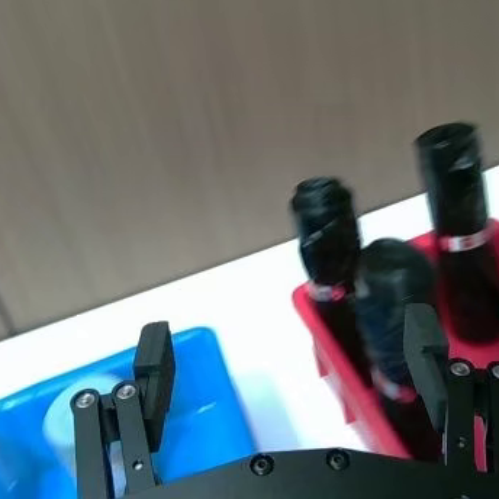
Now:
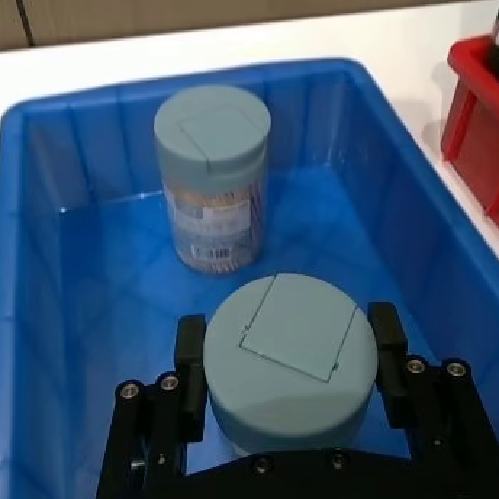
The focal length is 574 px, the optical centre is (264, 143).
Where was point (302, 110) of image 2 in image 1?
[182, 369]
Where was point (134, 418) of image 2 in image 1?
on the gripper
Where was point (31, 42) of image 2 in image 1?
[11, 331]
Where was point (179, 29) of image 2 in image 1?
[124, 296]
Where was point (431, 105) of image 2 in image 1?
hidden
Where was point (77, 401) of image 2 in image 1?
out of view
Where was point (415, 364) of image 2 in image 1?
on the gripper
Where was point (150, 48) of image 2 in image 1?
[100, 318]
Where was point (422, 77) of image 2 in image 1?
hidden
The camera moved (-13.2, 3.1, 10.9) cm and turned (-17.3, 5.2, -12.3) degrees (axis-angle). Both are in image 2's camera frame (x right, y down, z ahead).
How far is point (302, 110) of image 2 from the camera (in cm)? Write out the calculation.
Match in image 1: (182, 369)
Lens distortion: small
With the camera's turn undone = (182, 369) rotated by (17.3, -5.2, 12.3) degrees = (108, 162)
Shift in x = 108 - 302 = -194 px
Pixels from centre = 108 - 264 = -156 px
Depth = (focal length × move right - pixels from centre × move ahead) / shift = (574 × (-13.2) - (-156) × 10.9) / (-194) = (-7576.8 - (-1700.4)) / (-194) = -5876.4 / (-194) = 30.3 cm
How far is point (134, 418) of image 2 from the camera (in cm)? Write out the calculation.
Match in image 1: it moves with the camera, so can't triangulate
Depth by eye ≈ 15.1 cm
